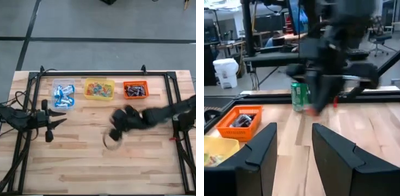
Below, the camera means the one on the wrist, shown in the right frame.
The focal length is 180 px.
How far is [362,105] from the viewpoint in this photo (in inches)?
27.64

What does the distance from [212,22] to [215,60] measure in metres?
1.23

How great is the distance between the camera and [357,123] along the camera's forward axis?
1.928 ft

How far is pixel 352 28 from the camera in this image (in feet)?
1.05

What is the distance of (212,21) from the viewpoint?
4124 millimetres

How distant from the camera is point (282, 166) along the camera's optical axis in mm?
422

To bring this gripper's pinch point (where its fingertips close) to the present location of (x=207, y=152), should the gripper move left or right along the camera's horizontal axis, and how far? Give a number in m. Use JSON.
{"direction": "left", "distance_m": 0.244}

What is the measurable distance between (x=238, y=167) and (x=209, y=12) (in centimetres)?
529.4

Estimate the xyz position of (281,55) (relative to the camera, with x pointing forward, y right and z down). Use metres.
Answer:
(1.092, -0.133, -0.262)

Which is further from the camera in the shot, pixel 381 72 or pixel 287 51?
pixel 287 51

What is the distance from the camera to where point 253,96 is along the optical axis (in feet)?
2.73

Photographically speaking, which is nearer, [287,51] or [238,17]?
[287,51]

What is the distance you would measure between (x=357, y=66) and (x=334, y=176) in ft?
0.88

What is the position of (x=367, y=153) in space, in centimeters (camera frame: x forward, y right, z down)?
(7.1, 2.5, 2.1)

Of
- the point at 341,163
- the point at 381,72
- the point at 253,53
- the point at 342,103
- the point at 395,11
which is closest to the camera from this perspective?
the point at 341,163

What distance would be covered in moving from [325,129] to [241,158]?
0.05 m

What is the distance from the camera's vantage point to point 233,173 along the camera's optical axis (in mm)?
32

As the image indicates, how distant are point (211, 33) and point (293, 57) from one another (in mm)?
4055

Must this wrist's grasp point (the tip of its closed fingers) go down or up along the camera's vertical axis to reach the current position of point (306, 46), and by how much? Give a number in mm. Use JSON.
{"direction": "up", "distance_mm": 114}

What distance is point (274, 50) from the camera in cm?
124.1

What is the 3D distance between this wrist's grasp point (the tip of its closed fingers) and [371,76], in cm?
23.2

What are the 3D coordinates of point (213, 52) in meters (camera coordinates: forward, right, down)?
(3.972, -2.110, -1.088)

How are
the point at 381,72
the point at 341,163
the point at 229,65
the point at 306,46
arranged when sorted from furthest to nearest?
the point at 229,65, the point at 381,72, the point at 306,46, the point at 341,163

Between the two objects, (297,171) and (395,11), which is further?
(395,11)

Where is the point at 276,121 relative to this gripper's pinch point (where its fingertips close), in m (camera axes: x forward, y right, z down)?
(0.520, -0.090, 0.063)

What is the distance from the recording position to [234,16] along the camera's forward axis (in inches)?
173.71

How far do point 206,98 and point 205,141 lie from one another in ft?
11.17
